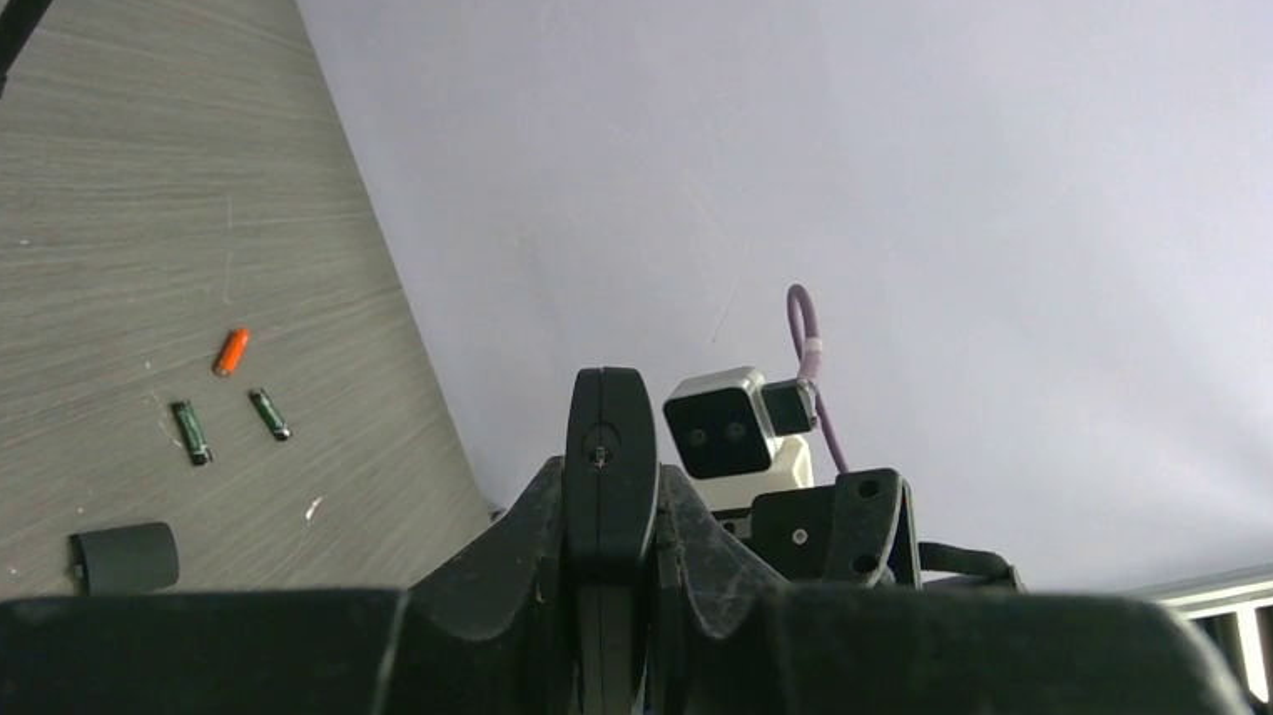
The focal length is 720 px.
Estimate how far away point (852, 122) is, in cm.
73.5
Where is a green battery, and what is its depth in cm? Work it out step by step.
Position in the image: (186, 416)
Endpoints: (179, 400), (203, 463)
Apparent span = sqrt((203 - 179)**2 + (463 - 400)**2) = 67 px
Actual span ~ 4.3 cm
Depth = focal length * actual span / apparent span = 720 * 4.3 / 67 = 46.2 cm
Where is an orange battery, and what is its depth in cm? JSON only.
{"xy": [234, 344], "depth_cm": 51.3}
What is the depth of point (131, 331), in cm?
44.1
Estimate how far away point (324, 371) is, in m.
0.622
